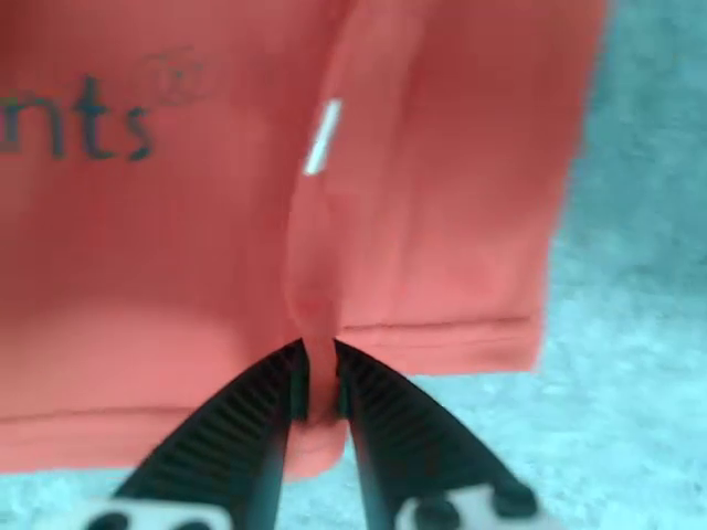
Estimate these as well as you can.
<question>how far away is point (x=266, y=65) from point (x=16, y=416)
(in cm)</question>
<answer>It comes to 11.6 centimetres.</answer>
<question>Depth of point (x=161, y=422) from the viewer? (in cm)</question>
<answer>14.4 centimetres or so.</answer>
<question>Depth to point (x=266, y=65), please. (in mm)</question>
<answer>Looks like 122 millimetres.</answer>
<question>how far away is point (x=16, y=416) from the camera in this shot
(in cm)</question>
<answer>It's 13.7 centimetres away.</answer>
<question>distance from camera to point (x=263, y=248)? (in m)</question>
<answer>About 0.135 metres.</answer>
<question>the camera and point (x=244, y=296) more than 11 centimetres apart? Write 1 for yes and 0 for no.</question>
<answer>1</answer>
